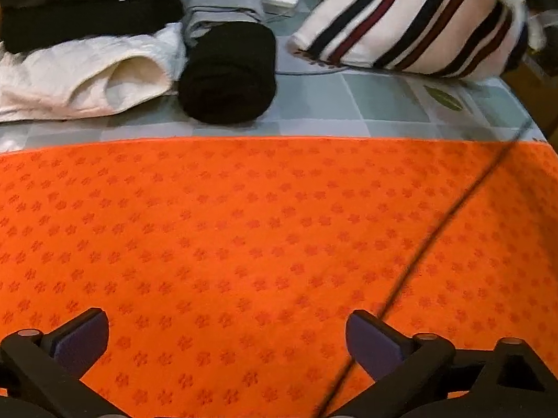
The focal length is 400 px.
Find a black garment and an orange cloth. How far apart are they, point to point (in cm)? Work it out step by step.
Black garment: pixel (227, 81), depth ≈ 37.3 cm
Orange cloth: pixel (227, 259), depth ≈ 31.7 cm
Offset across the image ≈ 16.8 cm
Depth offset = 37.3 - 31.7 = 5.6 cm
Distance = √(offset across the image² + depth offset²) = √(16.8² + 5.6²) = 17.7 cm
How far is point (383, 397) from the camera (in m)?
0.069
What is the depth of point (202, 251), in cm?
32.0
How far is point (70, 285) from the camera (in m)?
0.300
